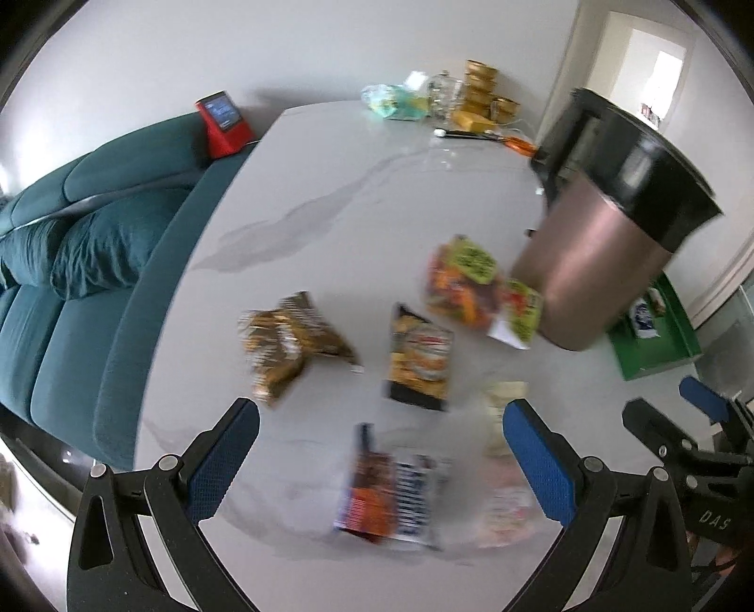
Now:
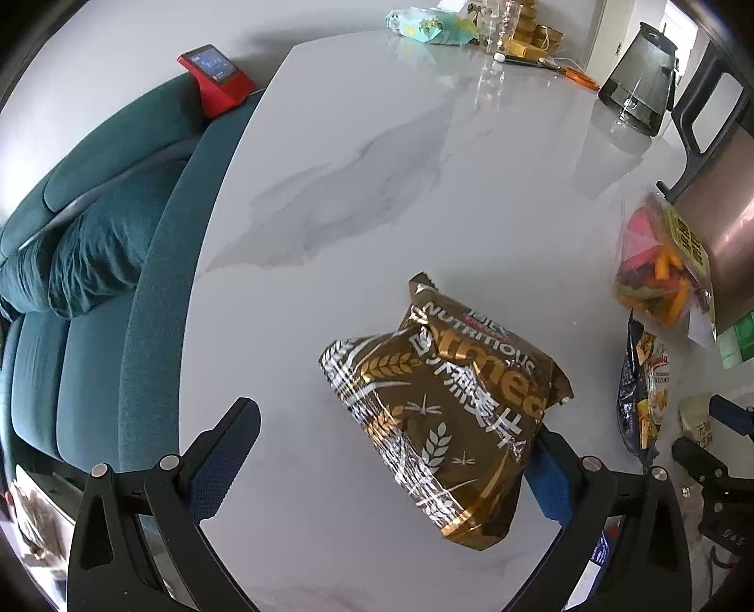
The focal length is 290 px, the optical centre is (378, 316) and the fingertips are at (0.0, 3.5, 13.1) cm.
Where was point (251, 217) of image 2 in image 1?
[218, 247]
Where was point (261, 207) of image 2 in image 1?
[225, 242]
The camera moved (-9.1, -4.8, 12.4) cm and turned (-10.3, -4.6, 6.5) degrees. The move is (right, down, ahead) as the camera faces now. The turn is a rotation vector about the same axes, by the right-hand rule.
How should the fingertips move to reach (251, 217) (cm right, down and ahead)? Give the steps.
In image 1: (218, 247)
Lens distortion: too large to triangulate
Depth by eye ≈ 16.7 cm
Right of the camera ≈ -8.2 cm
Down from the camera ≈ -6.4 cm
Offset = (right, down, depth) − fingertips = (-8.2, -6.4, 16.7) − (0.0, 3.5, 13.1) = (-8.2, -9.9, 3.6) cm
Is that point where the fingertips would close? no
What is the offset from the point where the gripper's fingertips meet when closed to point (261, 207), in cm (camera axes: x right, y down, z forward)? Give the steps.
In image 1: (225, 242)
Lens distortion: too large to triangulate
Depth by eye ≈ 17.1 cm
Right of the camera ≈ -7.7 cm
Down from the camera ≈ -7.2 cm
Offset = (right, down, depth) − fingertips = (-7.7, -7.2, 17.1) − (0.0, 3.5, 13.1) = (-7.7, -10.7, 4.0) cm
Is that point where the fingertips would close? no
